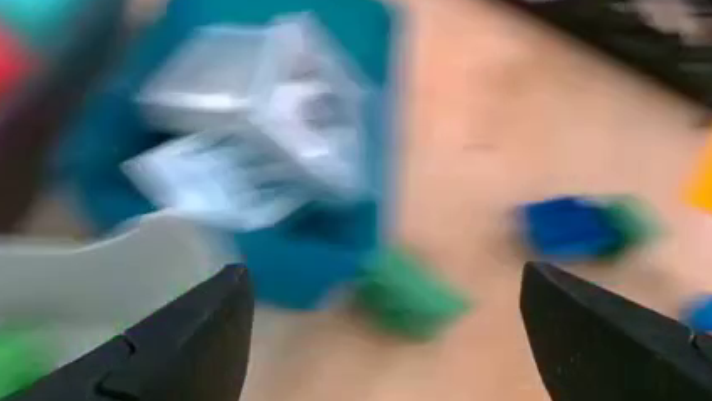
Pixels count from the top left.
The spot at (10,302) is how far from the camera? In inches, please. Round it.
8 inches
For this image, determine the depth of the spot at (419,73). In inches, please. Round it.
15 inches
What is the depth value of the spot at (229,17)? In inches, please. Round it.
13 inches
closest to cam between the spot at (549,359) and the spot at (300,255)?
The spot at (549,359)
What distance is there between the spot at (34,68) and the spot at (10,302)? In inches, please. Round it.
4 inches
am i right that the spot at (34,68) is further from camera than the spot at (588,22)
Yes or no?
No
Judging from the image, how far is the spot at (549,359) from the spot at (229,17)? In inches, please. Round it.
11 inches
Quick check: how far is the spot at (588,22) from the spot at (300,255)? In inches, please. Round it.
15 inches
